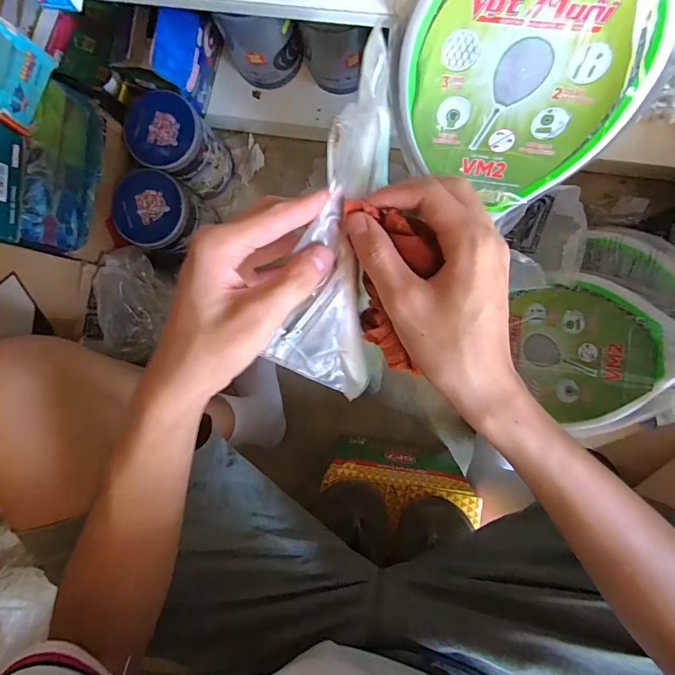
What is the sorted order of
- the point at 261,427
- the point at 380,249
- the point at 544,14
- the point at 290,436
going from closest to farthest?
1. the point at 380,249
2. the point at 544,14
3. the point at 261,427
4. the point at 290,436

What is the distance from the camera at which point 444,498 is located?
1.742 feet

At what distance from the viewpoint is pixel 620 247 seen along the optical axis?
0.554 metres

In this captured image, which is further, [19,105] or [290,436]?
[290,436]

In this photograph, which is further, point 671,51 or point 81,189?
point 81,189

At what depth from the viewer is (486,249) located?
216mm

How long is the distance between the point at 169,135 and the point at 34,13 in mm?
292

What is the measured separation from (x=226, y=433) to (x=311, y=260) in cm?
39.8

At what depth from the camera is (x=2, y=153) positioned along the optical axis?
0.429 m

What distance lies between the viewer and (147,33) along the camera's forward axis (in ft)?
1.838

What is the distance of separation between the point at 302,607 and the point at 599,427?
0.431m

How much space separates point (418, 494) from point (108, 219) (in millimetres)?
601

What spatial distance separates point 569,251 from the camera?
1.799 ft

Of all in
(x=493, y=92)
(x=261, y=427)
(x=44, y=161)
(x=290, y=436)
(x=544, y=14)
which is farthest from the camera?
(x=290, y=436)

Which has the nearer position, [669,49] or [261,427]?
[669,49]

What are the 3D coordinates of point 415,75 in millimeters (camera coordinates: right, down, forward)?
(77, -260, 402)

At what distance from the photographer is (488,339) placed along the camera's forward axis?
8.76 inches

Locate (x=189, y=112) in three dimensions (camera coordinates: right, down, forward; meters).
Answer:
(-0.218, -0.333, 0.597)

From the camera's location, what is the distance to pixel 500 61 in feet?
1.255

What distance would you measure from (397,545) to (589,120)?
1.783 feet

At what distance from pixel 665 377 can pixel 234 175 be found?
2.374 ft

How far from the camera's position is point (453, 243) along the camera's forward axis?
219 millimetres

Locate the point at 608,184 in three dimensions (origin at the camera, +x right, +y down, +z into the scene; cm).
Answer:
(47.5, -26.9, 70.9)
